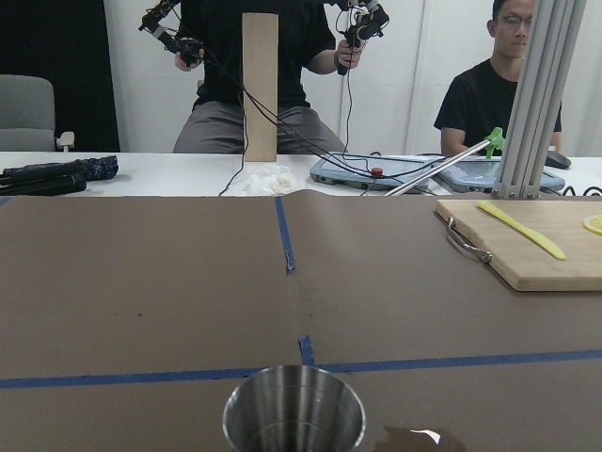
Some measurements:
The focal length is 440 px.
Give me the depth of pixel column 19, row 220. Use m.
0.580 m
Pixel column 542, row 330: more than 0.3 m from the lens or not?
Yes
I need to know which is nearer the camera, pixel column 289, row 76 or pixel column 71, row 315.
Pixel column 71, row 315
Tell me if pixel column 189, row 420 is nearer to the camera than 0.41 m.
Yes
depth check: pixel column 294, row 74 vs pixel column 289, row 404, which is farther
Pixel column 294, row 74
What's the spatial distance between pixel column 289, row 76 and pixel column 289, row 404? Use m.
1.553 m
